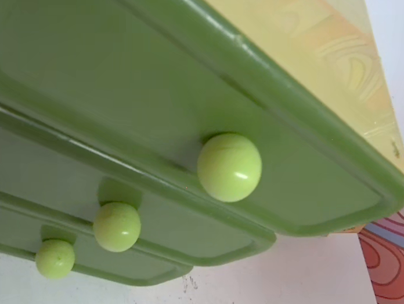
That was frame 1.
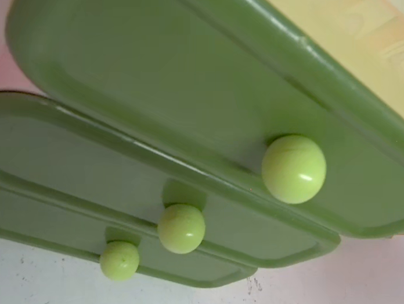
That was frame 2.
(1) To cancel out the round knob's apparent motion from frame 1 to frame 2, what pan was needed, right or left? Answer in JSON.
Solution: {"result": "right"}
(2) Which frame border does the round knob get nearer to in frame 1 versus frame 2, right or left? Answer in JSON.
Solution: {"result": "left"}
